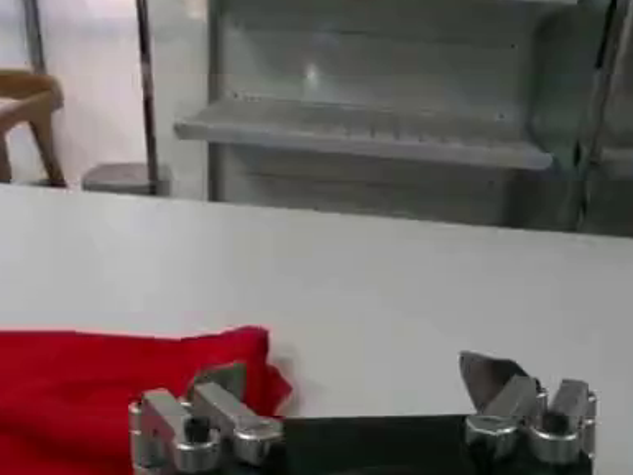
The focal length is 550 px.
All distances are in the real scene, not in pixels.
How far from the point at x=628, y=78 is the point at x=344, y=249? 89.9cm
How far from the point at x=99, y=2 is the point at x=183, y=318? 176.0cm
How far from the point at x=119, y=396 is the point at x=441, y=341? 21.9cm
